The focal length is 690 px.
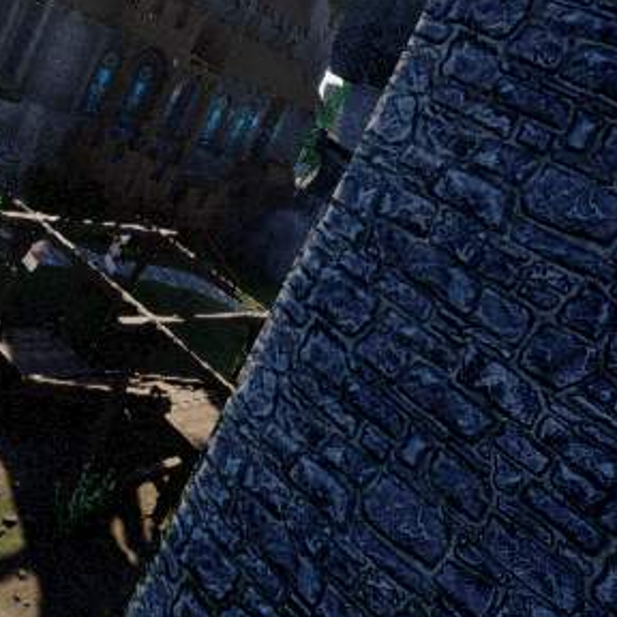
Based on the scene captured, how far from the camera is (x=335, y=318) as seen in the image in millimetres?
8036

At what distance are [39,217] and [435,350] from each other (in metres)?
17.5

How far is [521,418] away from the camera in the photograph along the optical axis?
7062 mm

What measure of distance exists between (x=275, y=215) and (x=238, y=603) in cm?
4681

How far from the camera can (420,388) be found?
7558 millimetres

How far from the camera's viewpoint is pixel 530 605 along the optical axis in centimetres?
713

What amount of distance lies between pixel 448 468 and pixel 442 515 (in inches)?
18.0

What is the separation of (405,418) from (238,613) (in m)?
3.17

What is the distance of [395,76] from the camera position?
7710 mm

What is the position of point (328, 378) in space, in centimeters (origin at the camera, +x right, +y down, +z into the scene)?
(20, 70, 810)

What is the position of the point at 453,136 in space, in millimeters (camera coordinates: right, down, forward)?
(1544, -1881, 7248)

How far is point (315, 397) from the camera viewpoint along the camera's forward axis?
819cm

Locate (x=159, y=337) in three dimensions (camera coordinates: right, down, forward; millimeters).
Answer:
(-3981, 625, 18487)

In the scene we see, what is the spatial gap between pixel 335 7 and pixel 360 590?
56.3 metres

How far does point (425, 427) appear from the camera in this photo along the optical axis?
7.56 meters

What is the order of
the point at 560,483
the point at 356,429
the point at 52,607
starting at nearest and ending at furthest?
the point at 560,483, the point at 356,429, the point at 52,607

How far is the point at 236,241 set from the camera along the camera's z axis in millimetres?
55778

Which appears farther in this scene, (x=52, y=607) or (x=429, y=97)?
(x=52, y=607)

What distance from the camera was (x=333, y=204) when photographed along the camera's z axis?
8.17 m

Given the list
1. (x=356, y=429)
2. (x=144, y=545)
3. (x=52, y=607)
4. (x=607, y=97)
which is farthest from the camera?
(x=144, y=545)

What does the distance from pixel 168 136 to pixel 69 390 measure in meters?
18.2

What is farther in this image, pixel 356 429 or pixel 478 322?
pixel 356 429

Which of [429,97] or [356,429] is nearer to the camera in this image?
[429,97]
